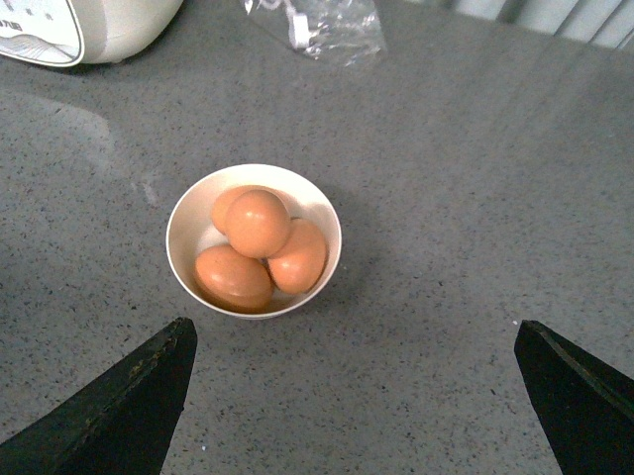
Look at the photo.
Q1. Which is at a greater distance from the camera, the spot at pixel (42, 209) or the spot at pixel (545, 114)? Answer in a sentence.
A1. The spot at pixel (545, 114) lies farther out.

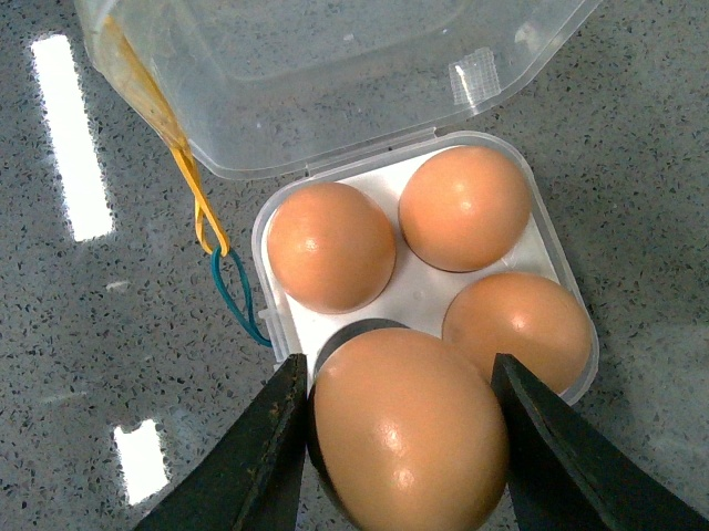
Q2. Which is at a greater distance from the camera, the smooth orange-brown oval egg at pixel (407, 441) or the spot at pixel (67, 454)? Answer in a sentence.
A2. The spot at pixel (67, 454) lies farther out.

